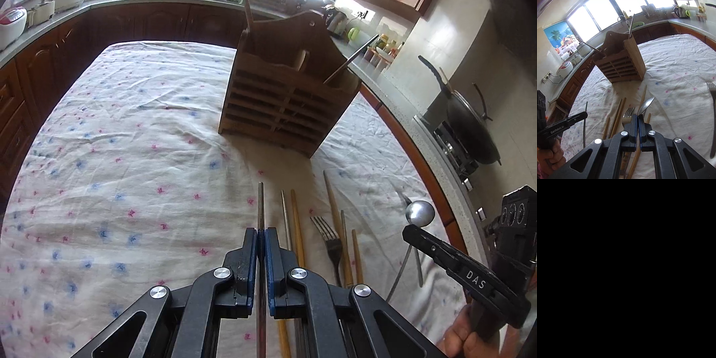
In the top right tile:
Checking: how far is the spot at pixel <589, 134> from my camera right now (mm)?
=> The camera is 228 mm from the spot at pixel <589, 134>.
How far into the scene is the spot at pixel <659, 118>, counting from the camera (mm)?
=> The camera is 165 mm from the spot at pixel <659, 118>.
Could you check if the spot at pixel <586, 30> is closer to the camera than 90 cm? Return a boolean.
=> false
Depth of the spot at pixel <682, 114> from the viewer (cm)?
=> I'd estimate 14.3 cm.
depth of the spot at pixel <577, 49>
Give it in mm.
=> Depth: 1483 mm.
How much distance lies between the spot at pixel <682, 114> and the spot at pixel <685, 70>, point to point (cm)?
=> Estimated: 14.8 cm.
